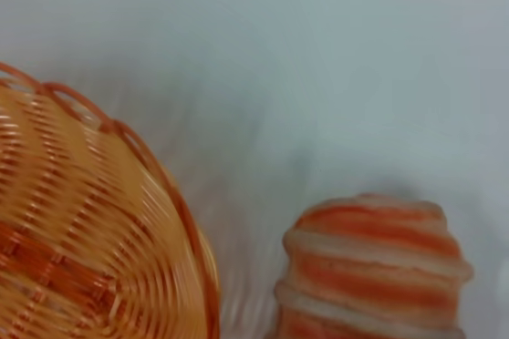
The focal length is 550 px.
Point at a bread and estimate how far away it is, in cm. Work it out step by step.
Position in the image: (372, 295)
Edges: (276, 285), (462, 285)
Apparent span = 462 - 276 = 186 px
Physical span ≈ 6.0 cm
Distance from the camera = focal length × physical span / apparent span = 550 × 6.0 / 186 = 17.7 cm
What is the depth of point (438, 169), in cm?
20.8
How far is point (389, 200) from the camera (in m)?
0.19
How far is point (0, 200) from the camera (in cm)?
23.4
